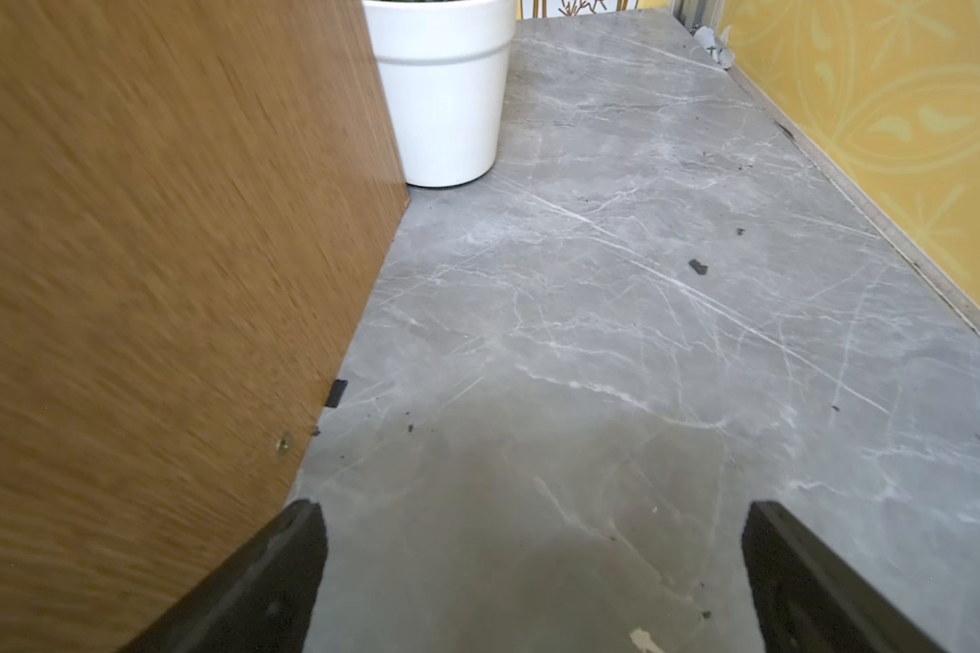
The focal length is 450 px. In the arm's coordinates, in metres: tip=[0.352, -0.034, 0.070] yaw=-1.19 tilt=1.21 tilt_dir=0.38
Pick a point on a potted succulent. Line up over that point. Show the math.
Potted succulent: at (443, 27)
Going straight down, the gripper lands at: (526, 587)
Error right in the picture ≈ -0.039 m
Error up in the picture ≈ 0.175 m
Picture right, in the arm's axes = (cos(yaw), sin(yaw)) = (cos(-1.19), sin(-1.19)) = (0.372, -0.928)
Picture up, in the arm's axes = (-sin(yaw), cos(yaw)) = (0.928, 0.372)
Move = error right × picture right + error up × picture up = -0.039 × (0.372, -0.928) + 0.175 × (0.928, 0.372) = (0.148, 0.101) m
Target = tip + move = (0.352, -0.034) + (0.148, 0.101) = (0.500, 0.067) m
Length of the move = √(0.148² + 0.101²) = 0.179 m
Lined up before moving (within 0.02 m)? 0.179 ≥ 0.02, so no
